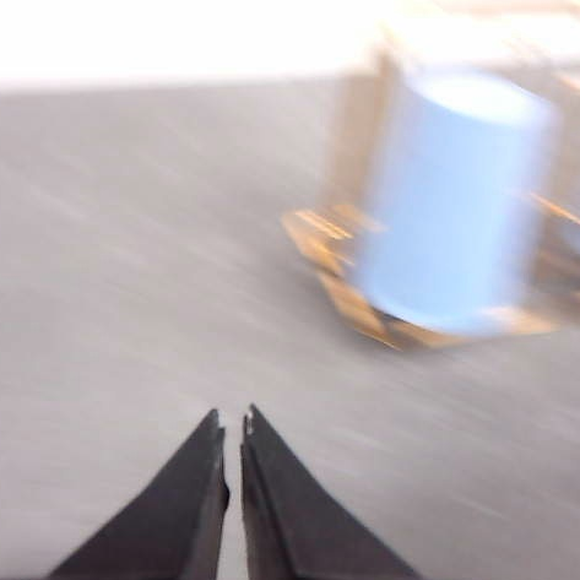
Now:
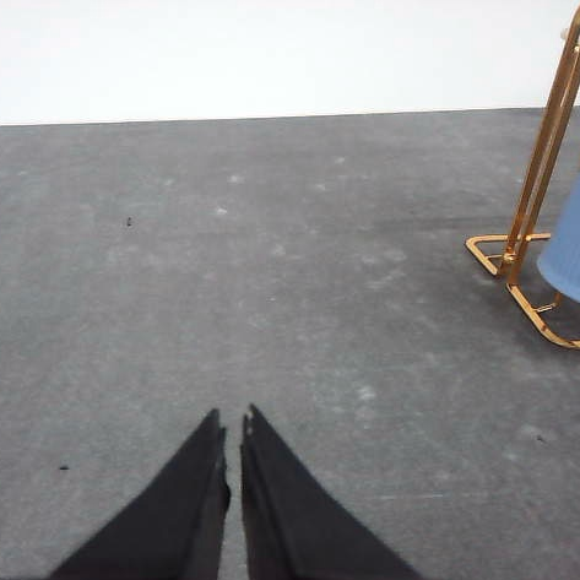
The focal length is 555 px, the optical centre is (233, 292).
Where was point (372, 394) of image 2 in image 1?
hidden
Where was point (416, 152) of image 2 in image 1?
[266, 129]
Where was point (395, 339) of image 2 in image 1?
[237, 350]
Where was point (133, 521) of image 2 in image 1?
on the gripper
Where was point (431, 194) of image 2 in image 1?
[278, 179]
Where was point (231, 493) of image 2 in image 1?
on the gripper
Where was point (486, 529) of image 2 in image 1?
hidden
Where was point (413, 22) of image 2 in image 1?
out of view
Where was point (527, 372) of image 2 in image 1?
[352, 374]
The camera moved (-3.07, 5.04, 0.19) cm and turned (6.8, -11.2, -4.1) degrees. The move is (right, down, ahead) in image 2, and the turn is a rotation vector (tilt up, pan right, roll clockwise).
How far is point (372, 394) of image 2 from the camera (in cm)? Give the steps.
Match in image 1: hidden, so can't triangulate
Depth by eye ~ 28.9 cm
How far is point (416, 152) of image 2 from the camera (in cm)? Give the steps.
Match in image 1: (266, 129)
Lens distortion: small
With the camera's turn undone = (266, 129) rotated by (-6.8, 11.2, 4.1) degrees = (385, 201)
Parallax in y = 201 - 152 = 49 px
Pixels from centre = 201 - 292 = -91 px
Depth = (focal length * move down - pixels from centre * move ahead) / parallax = (555 * 5.04 - (-91) * 0.19) / 49 = (2797.2 - (-17.29)) / 49 = 2814.49 / 49 = 57.4 cm
